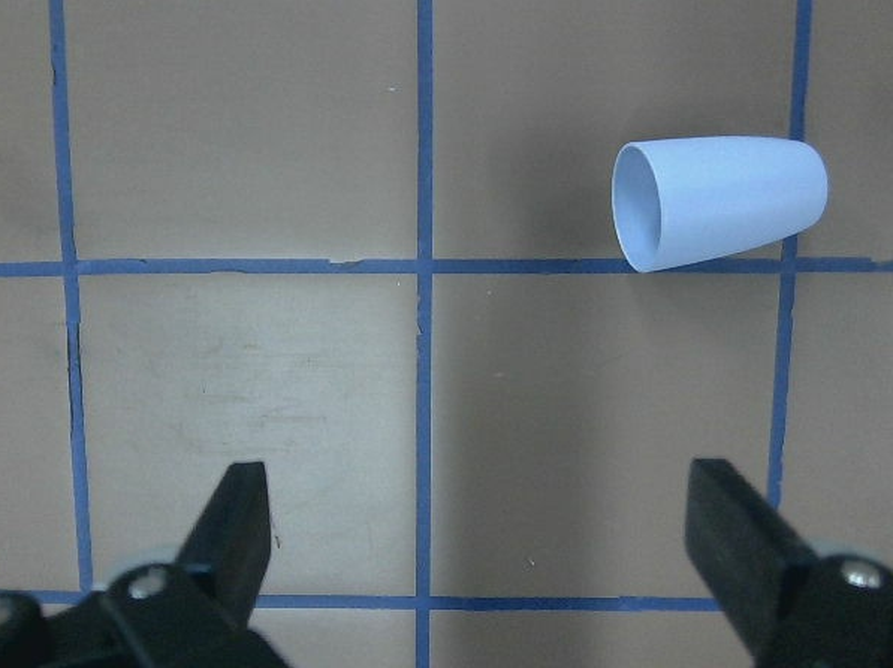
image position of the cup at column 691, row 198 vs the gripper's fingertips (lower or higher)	higher
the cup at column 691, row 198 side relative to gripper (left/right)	right
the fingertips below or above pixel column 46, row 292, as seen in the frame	below
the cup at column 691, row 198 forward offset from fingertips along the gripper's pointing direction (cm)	23.9
